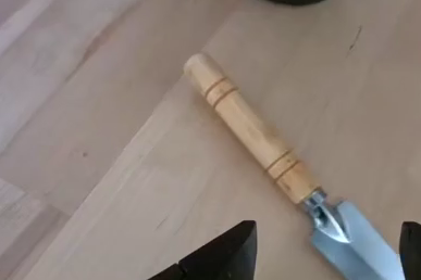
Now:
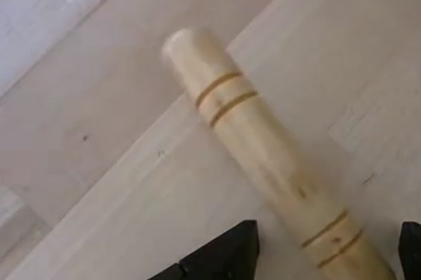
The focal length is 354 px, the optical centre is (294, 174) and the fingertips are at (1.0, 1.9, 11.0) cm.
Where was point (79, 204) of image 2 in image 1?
[88, 197]
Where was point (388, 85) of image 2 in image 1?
[278, 97]
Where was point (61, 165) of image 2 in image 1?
[70, 174]
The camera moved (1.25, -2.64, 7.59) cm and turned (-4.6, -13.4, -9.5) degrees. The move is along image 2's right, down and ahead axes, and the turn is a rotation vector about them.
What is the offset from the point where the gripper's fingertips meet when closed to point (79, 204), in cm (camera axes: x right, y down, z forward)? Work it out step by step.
Same point in image 1: (88, 197)
Lens distortion: small
With the camera's turn undone = (88, 197) rotated by (4.6, 13.4, 9.5) degrees = (188, 143)
Shift in x = 188 - 79 = 109 px
Pixels from centre = 188 - 294 = -106 px
Depth = (focal length * move right - pixels from centre * move ahead) / shift = (354 * 1.25 - (-106) * 7.59) / 109 = (442.5 - (-804.54)) / 109 = 1247.04 / 109 = 11.4 cm
Right of the camera = (x - centre x) * depth / focal length = (79 - 294) * 11.4 / 354 = -6.9 cm
Down from the camera = (y - centre y) * depth / focal length = (204 - 174) * 11.4 / 354 = 1.0 cm
Offset = (right, down, depth) - fingertips = (-6.9, 1.0, 11.4) - (1.0, 1.9, 11.0) = (-7.9, -0.9, 0.4) cm
Between the fingers? no
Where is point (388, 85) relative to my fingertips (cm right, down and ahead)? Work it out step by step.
Same point in image 1: (278, 97)
Lens distortion: small, but the shift is too small to rely on once the turn is undone
Estimated depth: about 12.3 cm
Right of the camera = (x - centre x) * depth / focal length = (388 - 294) * 12.3 / 354 = 3.3 cm
Down from the camera = (y - centre y) * depth / focal length = (85 - 174) * 12.3 / 354 = -3.1 cm
Offset = (right, down, depth) - fingertips = (3.3, -3.1, 12.3) - (1.0, 1.9, 11.0) = (2.3, -5.0, 1.3) cm
Between the fingers? no
